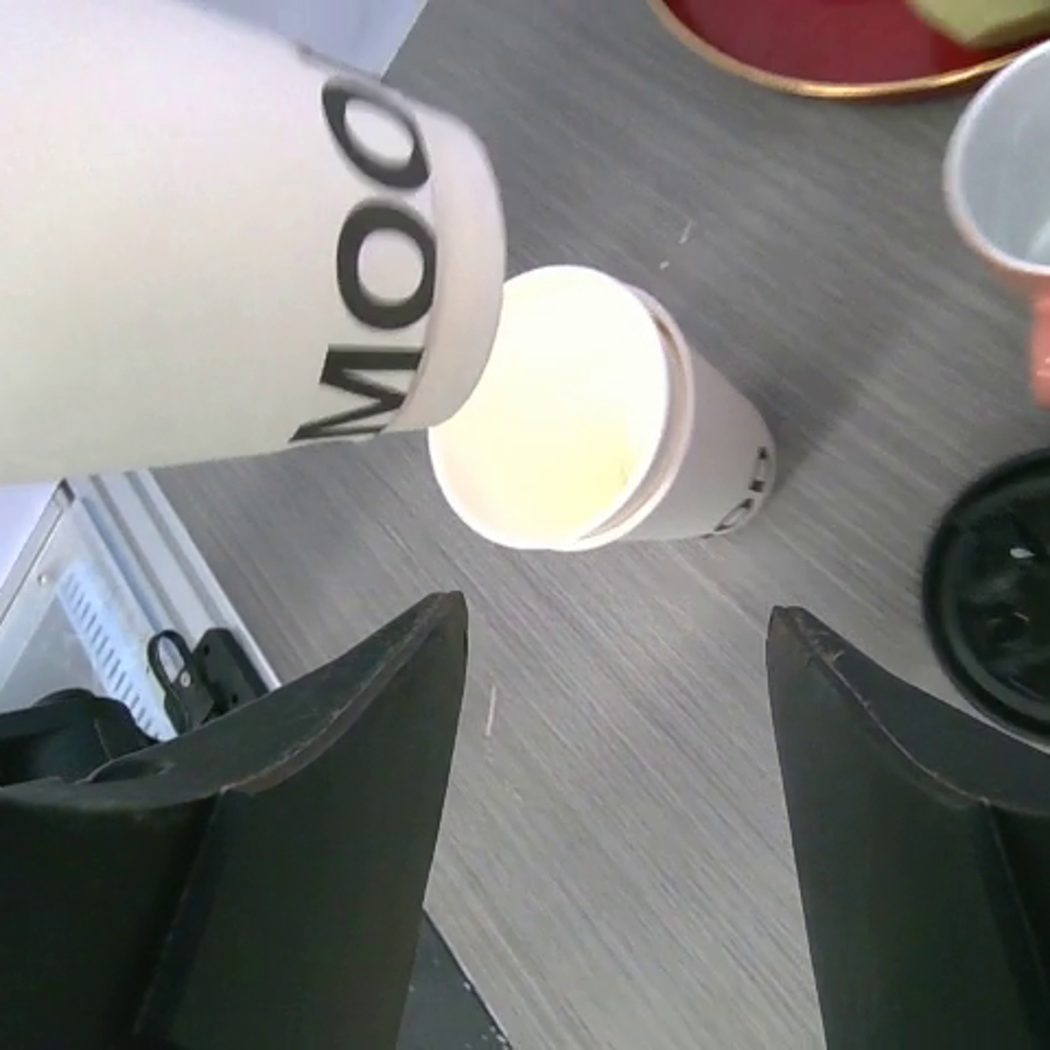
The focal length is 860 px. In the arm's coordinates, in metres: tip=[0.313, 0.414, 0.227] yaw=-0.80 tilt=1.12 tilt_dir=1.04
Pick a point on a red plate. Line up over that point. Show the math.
Red plate: at (827, 49)
Where the gripper would land: (887, 656)
Offset right in the image ≈ -0.006 m
Offset up in the image ≈ 0.251 m
Image right, in the arm's axes = (cos(yaw), sin(yaw)) = (cos(-0.80), sin(-0.80)) = (0.697, -0.717)
Image up, in the arm's axes = (-sin(yaw), cos(yaw)) = (0.717, 0.697)
Move = offset right × image right + offset up × image up = -0.006 × (0.697, -0.717) + 0.251 × (0.717, 0.697) = (0.176, 0.179) m
Target = tip + move = (0.313, 0.414) + (0.176, 0.179) = (0.489, 0.593) m
Length of the move = √(0.176² + 0.179²) = 0.251 m
Lined up to begin with (within 0.02 m)? 0.251 ≥ 0.02, so no
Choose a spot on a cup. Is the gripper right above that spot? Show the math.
Cup: at (598, 436)
Where the gripper would land: (887, 656)
Offset right in the image ≈ -0.102 m
Offset up in the image ≈ 0.089 m
Image right, in the arm's axes = (cos(yaw), sin(yaw)) = (cos(-0.80), sin(-0.80)) = (0.697, -0.717)
Image up, in the arm's axes = (-sin(yaw), cos(yaw)) = (0.717, 0.697)
Move = offset right × image right + offset up × image up = -0.102 × (0.697, -0.717) + 0.089 × (0.717, 0.697) = (-0.007, 0.135) m
Target = tip + move = (0.313, 0.414) + (-0.007, 0.135) = (0.306, 0.549) m
Length of the move = √((-0.007)² + 0.135²) = 0.135 m
Lined up (within 0.02 m)? 0.135 ≥ 0.02, so no
